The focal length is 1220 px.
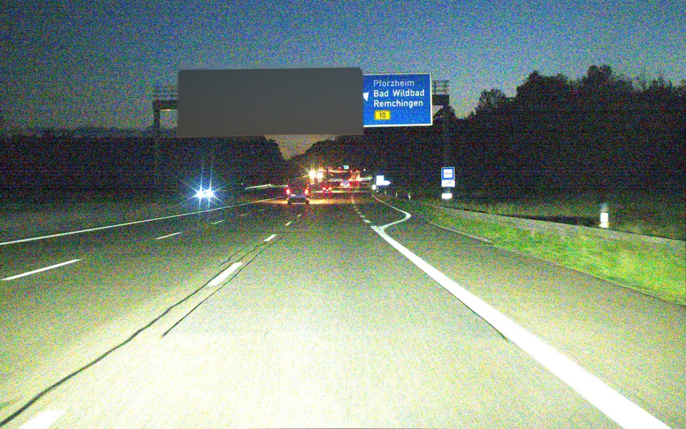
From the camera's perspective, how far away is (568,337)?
12704 millimetres

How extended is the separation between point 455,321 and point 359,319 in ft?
3.59

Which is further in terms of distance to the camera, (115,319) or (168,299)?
(168,299)

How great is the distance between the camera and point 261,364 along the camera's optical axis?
34.5 ft

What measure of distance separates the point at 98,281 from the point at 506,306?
6.81 m

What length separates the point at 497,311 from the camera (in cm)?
1512

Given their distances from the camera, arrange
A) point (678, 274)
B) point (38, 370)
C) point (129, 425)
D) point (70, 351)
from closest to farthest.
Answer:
1. point (129, 425)
2. point (38, 370)
3. point (70, 351)
4. point (678, 274)

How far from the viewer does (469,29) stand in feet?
262

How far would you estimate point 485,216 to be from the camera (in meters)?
48.7

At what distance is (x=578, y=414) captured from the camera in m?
8.26

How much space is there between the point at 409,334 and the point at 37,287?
7.13 meters

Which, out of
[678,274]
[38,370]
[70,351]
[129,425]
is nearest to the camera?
[129,425]

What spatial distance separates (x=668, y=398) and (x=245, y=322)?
5.74 meters

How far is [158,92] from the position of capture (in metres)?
80.0

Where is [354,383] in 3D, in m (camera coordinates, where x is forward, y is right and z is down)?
(9.53, 0.11, 1.34)

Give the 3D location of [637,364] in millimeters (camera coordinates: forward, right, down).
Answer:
(10753, 2606, 1347)

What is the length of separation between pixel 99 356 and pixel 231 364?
1240 millimetres

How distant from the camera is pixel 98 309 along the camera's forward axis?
1504 cm

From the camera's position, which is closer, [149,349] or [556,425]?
[556,425]

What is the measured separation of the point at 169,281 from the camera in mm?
19408

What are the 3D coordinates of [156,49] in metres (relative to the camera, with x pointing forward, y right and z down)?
(79.81, -12.00, -10.41)

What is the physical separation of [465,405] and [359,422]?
96 centimetres

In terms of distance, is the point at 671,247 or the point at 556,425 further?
the point at 671,247
